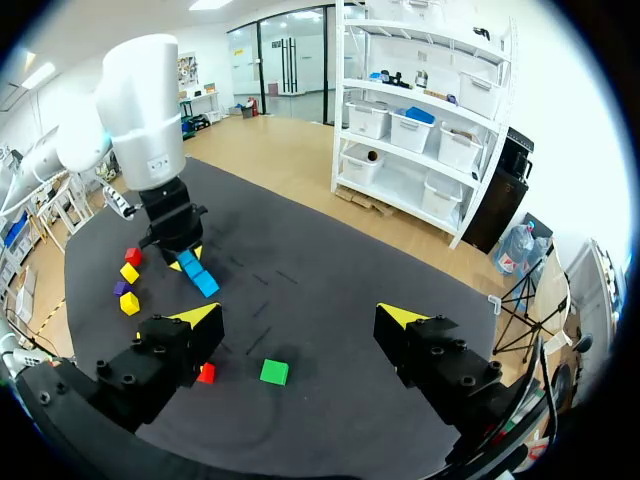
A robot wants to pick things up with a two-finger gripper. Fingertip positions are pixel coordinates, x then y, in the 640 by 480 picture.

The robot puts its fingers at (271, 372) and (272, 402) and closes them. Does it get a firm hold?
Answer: No

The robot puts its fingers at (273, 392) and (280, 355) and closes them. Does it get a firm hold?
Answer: Yes

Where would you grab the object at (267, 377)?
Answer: [[258, 369], [295, 377]]

